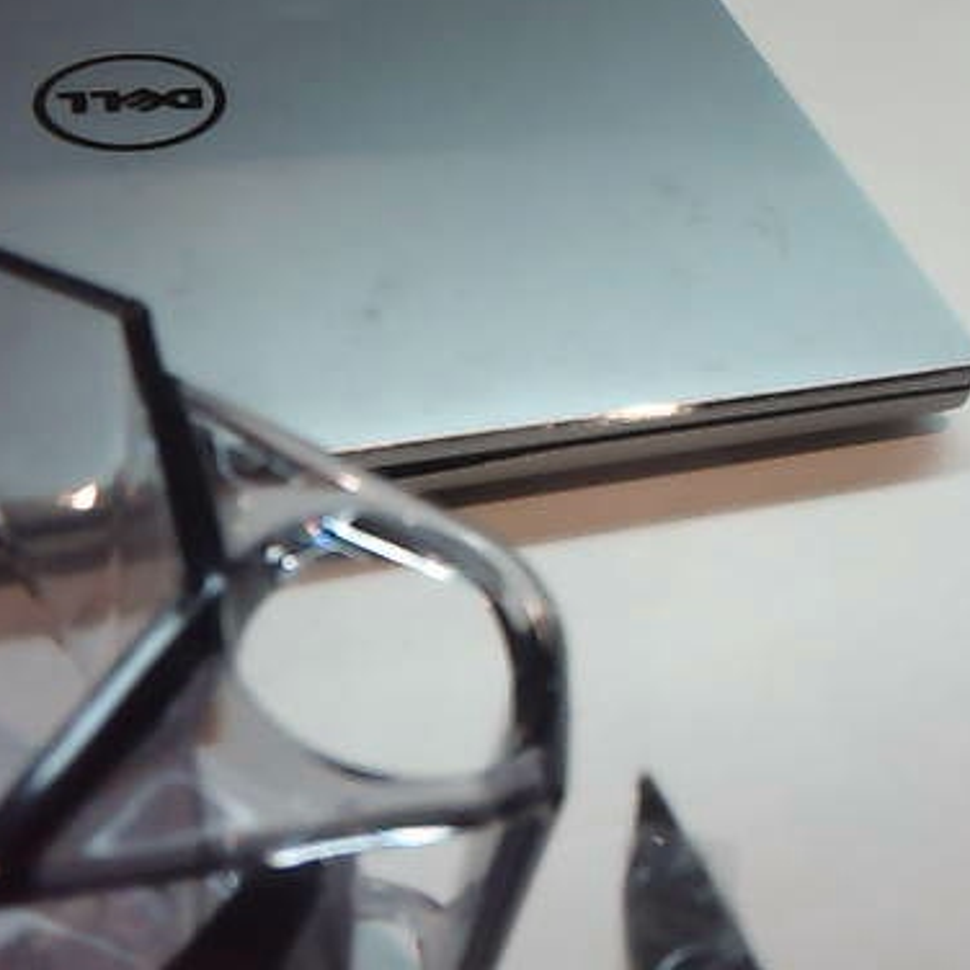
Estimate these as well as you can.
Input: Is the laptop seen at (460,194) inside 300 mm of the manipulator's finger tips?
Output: Yes.
